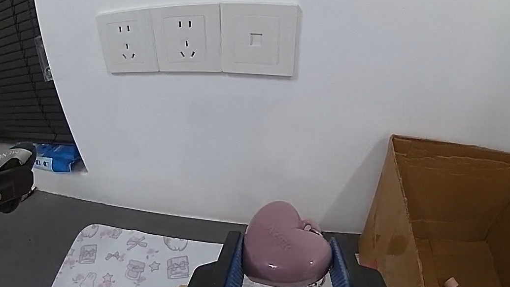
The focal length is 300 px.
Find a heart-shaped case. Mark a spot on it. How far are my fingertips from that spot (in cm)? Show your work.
Where the fingertips would meet: pixel (285, 248), depth ~ 12.9 cm
Heart-shaped case: pixel (286, 252), depth ~ 11.4 cm
Ahead = object depth - fingertip depth = 11.4 - 12.9 = -1.5 cm
Right of the fingertips ~ 0.0 cm
Down from the fingertips ~ -0.3 cm
Straight-line distance = sqrt(ahead**2 + right**2 + down**2) = sqrt((-1.5)**2 + 0.0**2 + (-0.3)**2) = 1.5 cm
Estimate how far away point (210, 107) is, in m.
0.386
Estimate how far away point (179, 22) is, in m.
0.308
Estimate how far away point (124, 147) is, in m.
0.445
